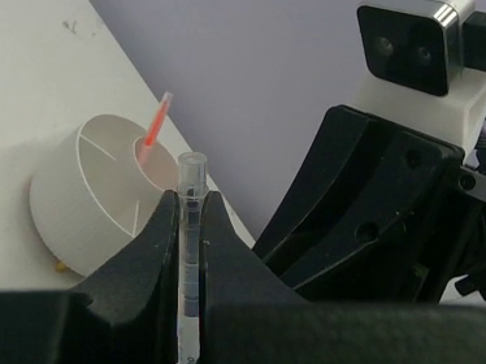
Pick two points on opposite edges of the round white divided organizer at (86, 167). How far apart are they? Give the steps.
Real size ≈ 11.5 cm
Edges: (45, 242), (137, 150)
Apparent size = √((137 - 45)² + (242 - 150)²) = 130 px
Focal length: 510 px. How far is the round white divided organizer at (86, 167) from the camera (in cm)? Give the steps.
Distance from the camera = focal length · real size / apparent size = 510 · 11.5 / 130 = 45.1 cm
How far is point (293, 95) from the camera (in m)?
0.77
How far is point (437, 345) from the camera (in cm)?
3.3
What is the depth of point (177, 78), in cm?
83.4
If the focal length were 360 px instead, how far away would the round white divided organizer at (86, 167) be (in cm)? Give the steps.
Distance from the camera = focal length · real size / apparent size = 360 · 11.5 / 130 = 31.8 cm
